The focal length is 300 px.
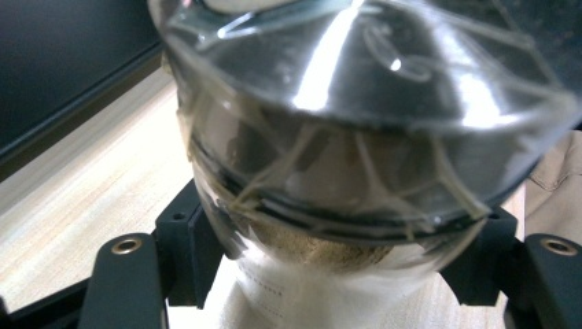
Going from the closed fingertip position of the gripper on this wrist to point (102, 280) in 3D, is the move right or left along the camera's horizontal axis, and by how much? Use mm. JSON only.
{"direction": "left", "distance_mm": 45}

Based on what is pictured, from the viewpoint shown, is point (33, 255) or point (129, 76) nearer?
point (33, 255)

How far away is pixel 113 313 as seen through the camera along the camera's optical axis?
49 mm

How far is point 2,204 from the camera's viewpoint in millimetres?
144

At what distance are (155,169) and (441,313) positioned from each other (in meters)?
0.159

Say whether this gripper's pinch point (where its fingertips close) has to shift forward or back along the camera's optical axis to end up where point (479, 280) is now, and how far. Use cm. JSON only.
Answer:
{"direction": "back", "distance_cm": 3.9}

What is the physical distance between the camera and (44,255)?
0.133 meters

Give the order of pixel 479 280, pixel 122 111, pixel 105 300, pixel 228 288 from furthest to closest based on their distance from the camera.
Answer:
pixel 122 111 > pixel 228 288 > pixel 479 280 > pixel 105 300

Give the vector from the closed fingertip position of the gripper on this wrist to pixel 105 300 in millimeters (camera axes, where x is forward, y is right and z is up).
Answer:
(-62, -42, -16)

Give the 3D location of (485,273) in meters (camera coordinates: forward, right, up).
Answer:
(0.074, 0.048, -0.027)

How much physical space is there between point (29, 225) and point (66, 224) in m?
0.016

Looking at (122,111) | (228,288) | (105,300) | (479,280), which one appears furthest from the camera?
(122,111)

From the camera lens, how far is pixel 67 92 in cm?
18.5

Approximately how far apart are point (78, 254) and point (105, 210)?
0.023 metres

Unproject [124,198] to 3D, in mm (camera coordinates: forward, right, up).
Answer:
(154, -87, -17)

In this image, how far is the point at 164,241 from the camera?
0.070 meters

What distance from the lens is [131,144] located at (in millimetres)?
173

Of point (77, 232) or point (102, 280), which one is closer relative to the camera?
point (102, 280)

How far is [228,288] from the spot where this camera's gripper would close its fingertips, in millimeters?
56

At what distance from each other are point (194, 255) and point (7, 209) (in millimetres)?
135

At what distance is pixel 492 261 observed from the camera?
73 mm

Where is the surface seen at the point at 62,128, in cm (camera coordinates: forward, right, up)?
(17.2, -13.4, 2.1)

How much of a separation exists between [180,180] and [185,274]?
0.101 metres

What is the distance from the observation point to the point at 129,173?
16.2 cm

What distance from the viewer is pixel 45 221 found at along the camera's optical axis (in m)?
0.142
